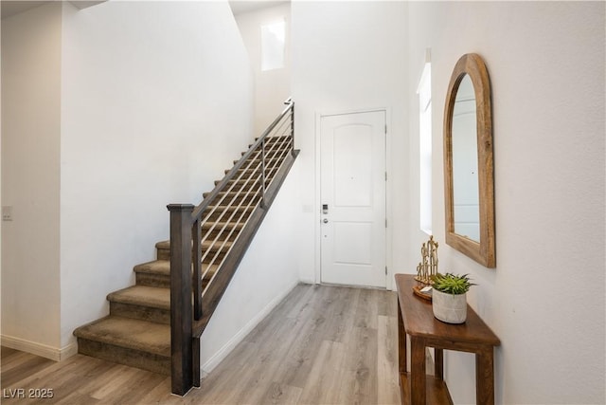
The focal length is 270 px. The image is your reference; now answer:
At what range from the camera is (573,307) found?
564 mm

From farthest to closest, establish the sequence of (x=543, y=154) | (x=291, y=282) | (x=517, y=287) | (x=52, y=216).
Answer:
1. (x=291, y=282)
2. (x=52, y=216)
3. (x=517, y=287)
4. (x=543, y=154)

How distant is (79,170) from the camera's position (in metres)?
2.04

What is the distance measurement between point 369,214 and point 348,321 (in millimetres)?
1403

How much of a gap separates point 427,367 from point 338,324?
80 cm

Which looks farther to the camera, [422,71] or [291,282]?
[291,282]

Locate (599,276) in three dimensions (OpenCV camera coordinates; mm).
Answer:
(550, 137, 499)

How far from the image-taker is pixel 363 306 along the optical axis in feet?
9.51

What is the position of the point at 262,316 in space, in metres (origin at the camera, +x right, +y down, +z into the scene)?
(-0.39, 1.09, 2.60)

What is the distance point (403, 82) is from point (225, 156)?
2619mm

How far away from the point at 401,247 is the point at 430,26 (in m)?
2.30

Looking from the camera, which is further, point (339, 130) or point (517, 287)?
point (339, 130)

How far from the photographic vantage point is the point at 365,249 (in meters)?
3.50

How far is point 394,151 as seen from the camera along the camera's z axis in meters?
3.38

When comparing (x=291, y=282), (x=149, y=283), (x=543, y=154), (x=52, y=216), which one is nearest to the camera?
(x=543, y=154)

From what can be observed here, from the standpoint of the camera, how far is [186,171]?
3.14 metres

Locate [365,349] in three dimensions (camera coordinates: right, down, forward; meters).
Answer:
(0.47, 1.12, 2.06)

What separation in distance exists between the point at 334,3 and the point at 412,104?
1.93 metres

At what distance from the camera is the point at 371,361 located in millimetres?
1905

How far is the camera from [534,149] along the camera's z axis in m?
0.71

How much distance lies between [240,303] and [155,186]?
4.87 ft

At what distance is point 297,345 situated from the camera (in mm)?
2117

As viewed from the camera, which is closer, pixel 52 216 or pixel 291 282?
pixel 52 216
